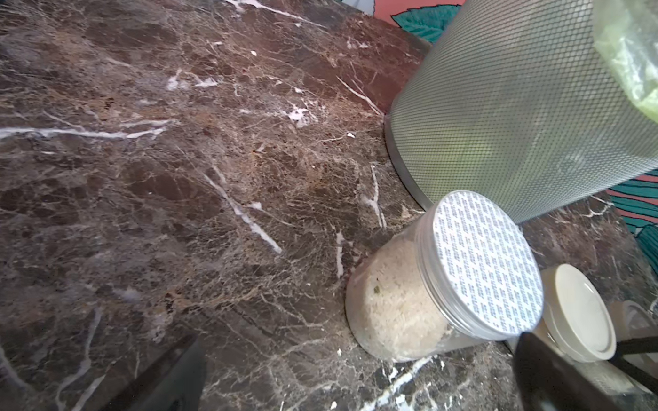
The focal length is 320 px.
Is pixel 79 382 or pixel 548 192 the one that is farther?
pixel 548 192

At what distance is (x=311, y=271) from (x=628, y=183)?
81.2 centimetres

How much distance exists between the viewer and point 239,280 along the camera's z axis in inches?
9.44

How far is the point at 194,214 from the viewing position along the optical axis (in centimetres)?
24.5

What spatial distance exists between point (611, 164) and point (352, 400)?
0.26 metres

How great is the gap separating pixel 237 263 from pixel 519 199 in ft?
0.84

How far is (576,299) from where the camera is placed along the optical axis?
28.3cm

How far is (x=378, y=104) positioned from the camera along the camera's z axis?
1.313 feet

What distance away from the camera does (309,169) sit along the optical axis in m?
0.31

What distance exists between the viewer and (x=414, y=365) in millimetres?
273

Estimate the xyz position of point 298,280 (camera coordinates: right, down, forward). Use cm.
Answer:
(-2.3, 5.4, 25.9)

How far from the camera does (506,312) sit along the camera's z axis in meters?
0.17

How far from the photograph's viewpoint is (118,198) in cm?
22.8

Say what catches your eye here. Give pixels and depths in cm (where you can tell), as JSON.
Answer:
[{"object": "mesh bin", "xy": [523, 92]}, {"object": "taller jar", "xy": [450, 283], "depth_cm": 16.3}]

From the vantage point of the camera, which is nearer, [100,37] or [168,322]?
[168,322]

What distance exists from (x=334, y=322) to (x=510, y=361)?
7.78 inches

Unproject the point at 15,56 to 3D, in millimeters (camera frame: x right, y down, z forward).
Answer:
(-221, -100, 235)

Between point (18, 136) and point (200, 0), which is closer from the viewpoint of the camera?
point (18, 136)
